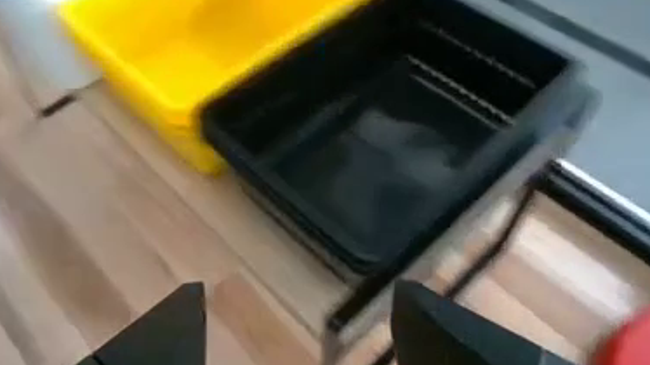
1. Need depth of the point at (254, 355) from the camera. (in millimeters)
413 millimeters
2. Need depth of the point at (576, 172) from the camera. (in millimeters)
490 millimeters
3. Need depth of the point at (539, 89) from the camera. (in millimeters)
302 millimeters
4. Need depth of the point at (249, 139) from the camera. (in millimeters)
288 millimeters
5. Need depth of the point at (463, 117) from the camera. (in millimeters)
328 millimeters
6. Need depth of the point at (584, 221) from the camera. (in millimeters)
482 millimeters
